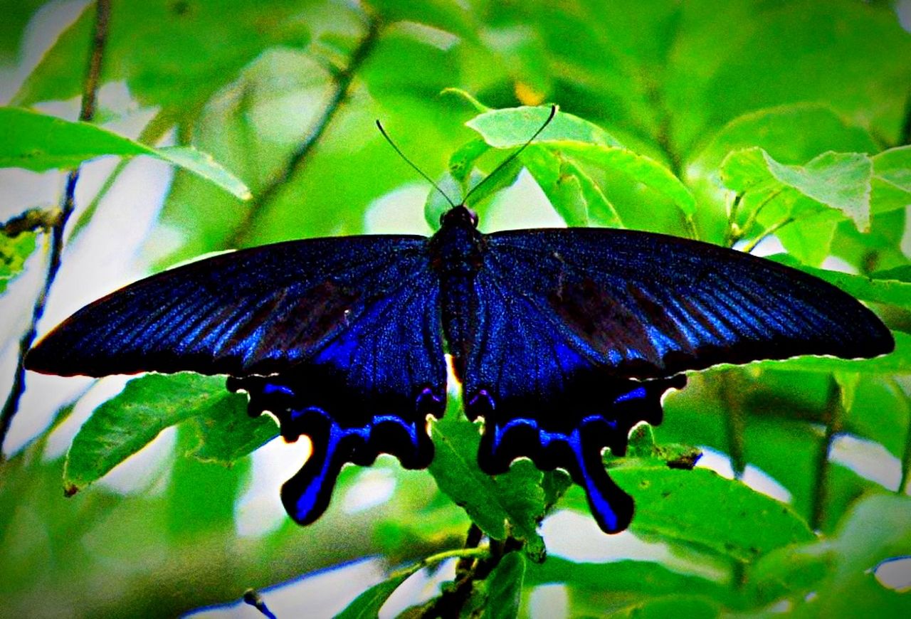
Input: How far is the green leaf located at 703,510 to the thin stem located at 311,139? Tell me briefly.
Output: Approximately 11.5 centimeters.
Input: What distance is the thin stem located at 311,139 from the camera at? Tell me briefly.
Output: It's about 24.3 centimeters away.
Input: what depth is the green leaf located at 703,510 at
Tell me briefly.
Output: It's roughly 15.7 centimeters from the lens.
